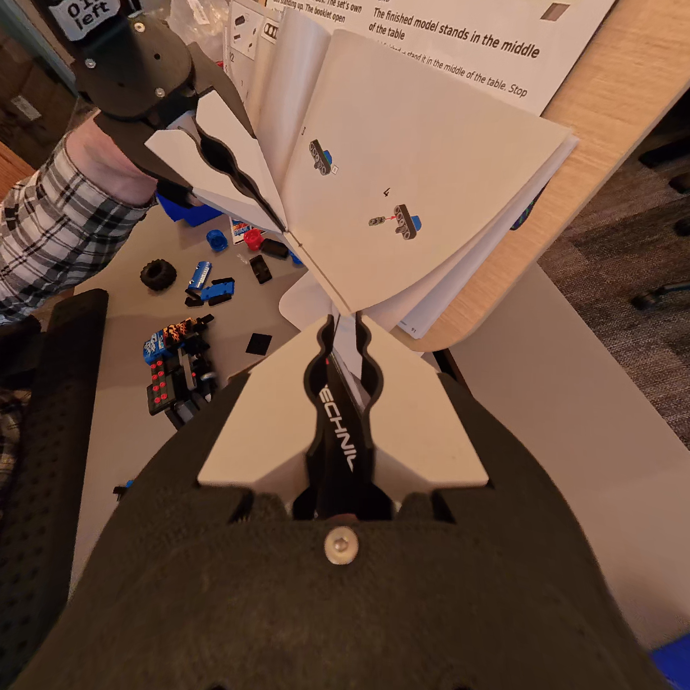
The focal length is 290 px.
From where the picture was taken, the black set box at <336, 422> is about 165 mm away.
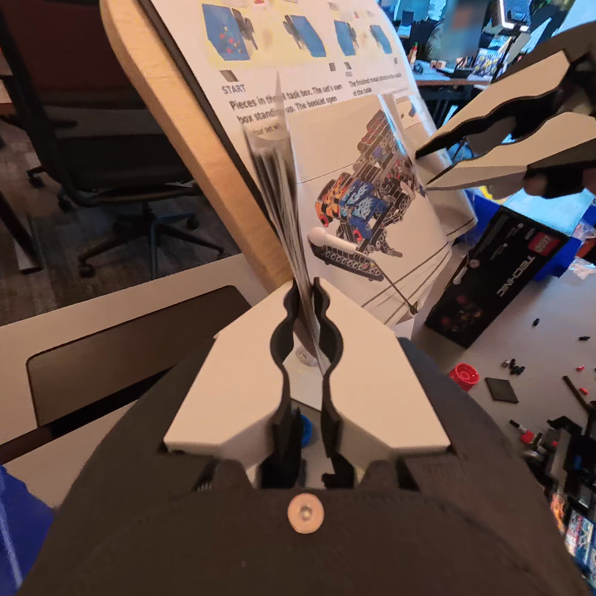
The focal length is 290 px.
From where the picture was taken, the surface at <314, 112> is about 179 mm away.
